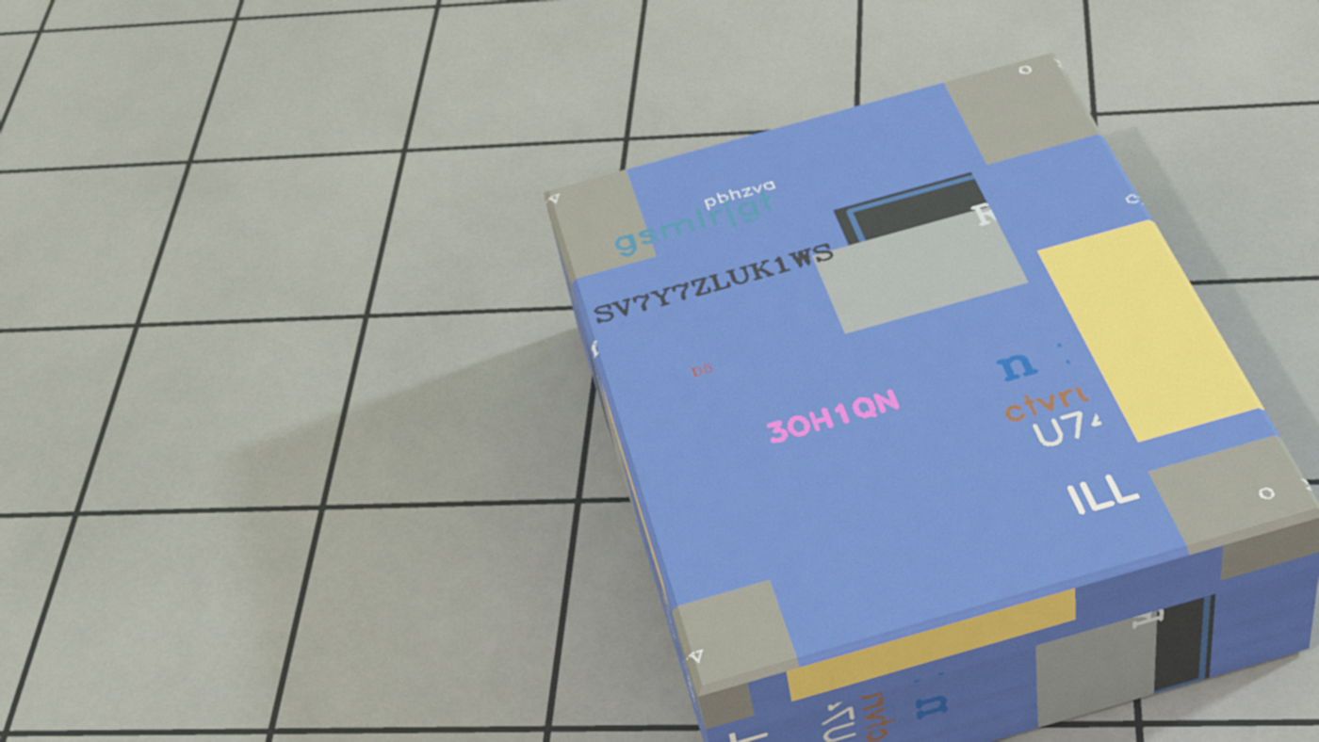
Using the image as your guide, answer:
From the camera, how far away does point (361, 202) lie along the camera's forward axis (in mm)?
345

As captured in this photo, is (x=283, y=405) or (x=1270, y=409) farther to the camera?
(x=283, y=405)

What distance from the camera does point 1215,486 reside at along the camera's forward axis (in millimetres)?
250

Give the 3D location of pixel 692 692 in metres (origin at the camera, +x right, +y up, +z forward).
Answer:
(0.004, -0.038, 0.260)

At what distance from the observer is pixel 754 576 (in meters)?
0.251

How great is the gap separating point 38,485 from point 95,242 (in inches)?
1.95

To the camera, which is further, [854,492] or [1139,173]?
[1139,173]

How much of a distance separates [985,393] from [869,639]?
0.038 meters

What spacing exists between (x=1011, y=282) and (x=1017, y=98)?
35mm

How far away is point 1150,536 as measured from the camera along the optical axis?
247 millimetres

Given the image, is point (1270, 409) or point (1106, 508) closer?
point (1106, 508)

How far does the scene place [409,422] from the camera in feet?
1.027

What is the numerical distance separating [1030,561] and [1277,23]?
0.134m

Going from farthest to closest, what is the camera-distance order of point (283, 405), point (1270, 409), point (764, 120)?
1. point (764, 120)
2. point (283, 405)
3. point (1270, 409)

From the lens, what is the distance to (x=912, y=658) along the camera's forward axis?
0.247 metres

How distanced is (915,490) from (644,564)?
0.157ft

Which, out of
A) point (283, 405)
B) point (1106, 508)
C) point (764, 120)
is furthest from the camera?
point (764, 120)

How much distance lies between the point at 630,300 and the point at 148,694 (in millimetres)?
82

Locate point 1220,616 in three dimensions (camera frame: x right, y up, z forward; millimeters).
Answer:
(66, -29, 256)

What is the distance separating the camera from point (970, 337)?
271mm

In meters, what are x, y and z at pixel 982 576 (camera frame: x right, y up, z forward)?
(0.036, -0.023, 0.247)

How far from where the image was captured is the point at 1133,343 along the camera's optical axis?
0.266 meters

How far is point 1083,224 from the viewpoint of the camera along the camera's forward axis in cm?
28.1
